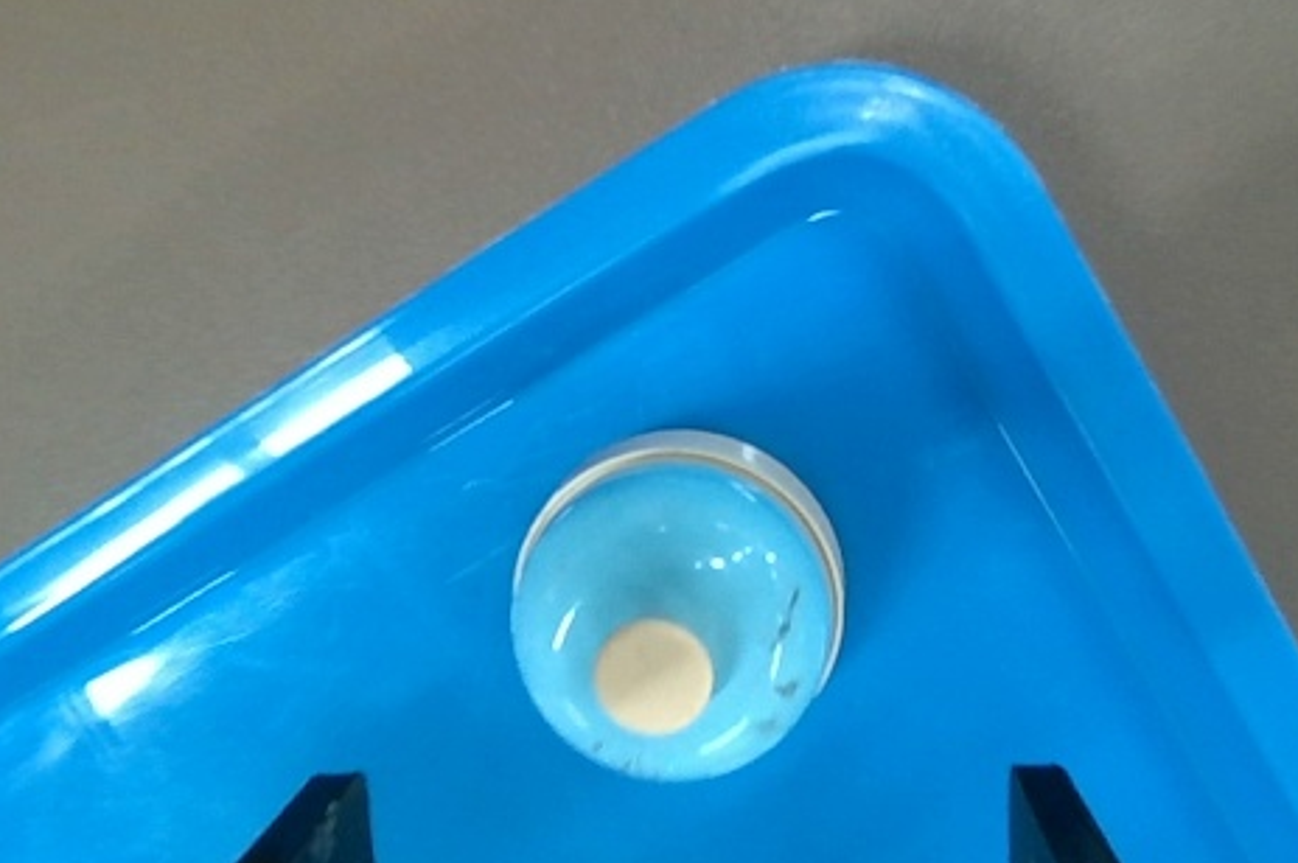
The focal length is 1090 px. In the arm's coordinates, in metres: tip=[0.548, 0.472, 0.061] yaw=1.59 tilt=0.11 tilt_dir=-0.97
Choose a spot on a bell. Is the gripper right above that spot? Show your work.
Bell: pixel (679, 606)
Where the gripper would land: (708, 721)
Error right in the picture: about -0.004 m
Error up in the picture: about 0.021 m
Picture right, in the arm's axes = (cos(yaw), sin(yaw)) = (cos(1.59), sin(1.59)) = (-0.019, 1.000)
Picture up, in the arm's axes = (-sin(yaw), cos(yaw)) = (-1.000, -0.019)
Move = error right * picture right + error up * picture up = -0.004 * (-0.019, 1.000) + 0.021 * (-1.000, -0.019) = (-0.021, -0.004) m
Target = tip + move = (0.548, 0.472) + (-0.021, -0.004) = (0.527, 0.468) m
Length of the move = sqrt((-0.021)^2 + (-0.004)^2) = 0.021 m
Lined up (within 0.02 m)? 0.021 >= 0.02, so no
